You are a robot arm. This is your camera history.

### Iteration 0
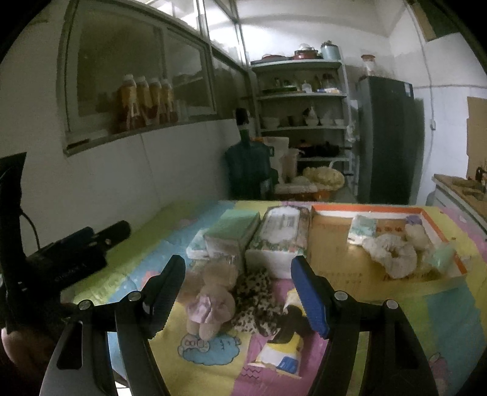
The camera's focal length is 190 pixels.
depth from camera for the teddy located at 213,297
The teddy located at 213,297 sits about 20.3 cm away.

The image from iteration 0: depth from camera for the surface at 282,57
Close to 146.3 cm.

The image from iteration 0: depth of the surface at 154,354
Roughly 16.7 cm.


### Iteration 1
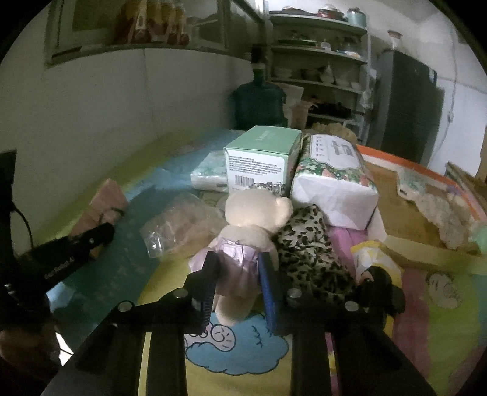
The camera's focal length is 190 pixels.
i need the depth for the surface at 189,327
6.0 cm, roughly.

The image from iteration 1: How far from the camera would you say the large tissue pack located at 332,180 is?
Estimated at 14.7 cm.

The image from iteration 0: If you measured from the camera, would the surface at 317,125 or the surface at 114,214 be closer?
Going with the surface at 114,214.


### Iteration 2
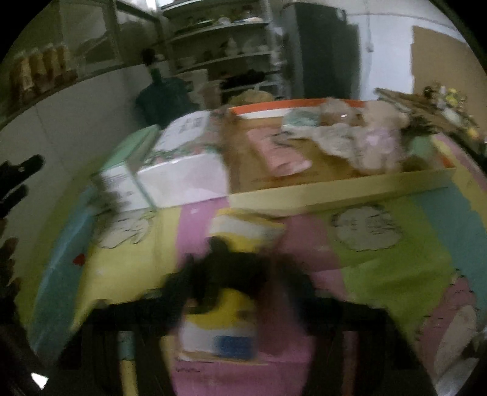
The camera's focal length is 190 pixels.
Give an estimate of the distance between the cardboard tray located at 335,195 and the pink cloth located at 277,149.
~8.4 cm

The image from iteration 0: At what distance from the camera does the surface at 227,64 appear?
It's 142.8 cm away.

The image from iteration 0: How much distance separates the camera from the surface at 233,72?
Somewhere near 157.3 cm.

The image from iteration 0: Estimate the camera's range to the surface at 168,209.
Approximately 58.5 cm.

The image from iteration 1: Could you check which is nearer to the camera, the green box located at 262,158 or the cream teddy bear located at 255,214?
The cream teddy bear is nearer.

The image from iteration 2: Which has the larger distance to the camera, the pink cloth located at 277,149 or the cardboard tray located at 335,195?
The pink cloth, I'd say.

